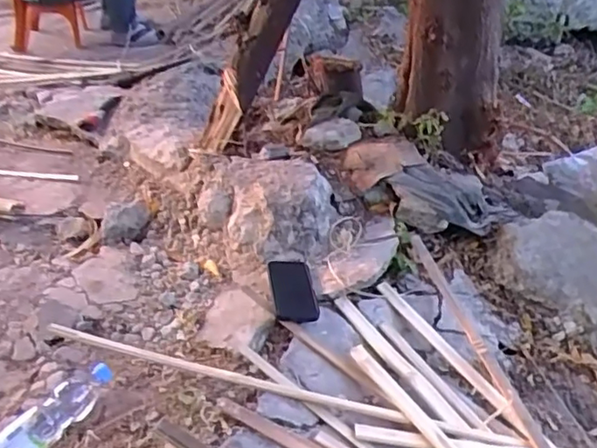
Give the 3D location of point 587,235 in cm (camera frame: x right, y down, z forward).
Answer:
(59.2, 2.4, 125.8)

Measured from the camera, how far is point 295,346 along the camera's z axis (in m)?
1.061

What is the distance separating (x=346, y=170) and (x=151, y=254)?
0.483 m

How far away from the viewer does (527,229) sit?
1264mm

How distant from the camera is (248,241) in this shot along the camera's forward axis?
130.5cm

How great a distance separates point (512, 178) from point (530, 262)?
27.02 inches

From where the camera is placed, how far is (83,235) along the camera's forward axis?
1.520m

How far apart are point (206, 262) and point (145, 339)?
21.9 centimetres

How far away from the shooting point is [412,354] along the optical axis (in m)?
1.091

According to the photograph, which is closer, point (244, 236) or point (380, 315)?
point (380, 315)

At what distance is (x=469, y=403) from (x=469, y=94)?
2.497 ft

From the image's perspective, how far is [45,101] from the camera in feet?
7.577

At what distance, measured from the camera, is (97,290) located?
1309mm

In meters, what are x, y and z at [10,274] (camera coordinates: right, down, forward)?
(-0.667, 0.116, 1.423)

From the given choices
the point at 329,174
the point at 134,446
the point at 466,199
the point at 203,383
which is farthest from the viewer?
the point at 329,174

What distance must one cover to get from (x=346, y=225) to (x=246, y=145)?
47.6 cm

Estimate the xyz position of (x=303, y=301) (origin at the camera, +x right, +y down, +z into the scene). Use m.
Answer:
(0.010, 0.142, 1.131)

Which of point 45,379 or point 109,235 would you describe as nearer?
point 45,379

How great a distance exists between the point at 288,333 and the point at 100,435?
0.345 metres

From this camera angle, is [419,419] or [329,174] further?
[329,174]

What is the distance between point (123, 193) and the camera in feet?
5.433

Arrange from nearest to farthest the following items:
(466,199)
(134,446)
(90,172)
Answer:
1. (134,446)
2. (466,199)
3. (90,172)

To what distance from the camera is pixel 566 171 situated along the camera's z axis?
2.216 meters
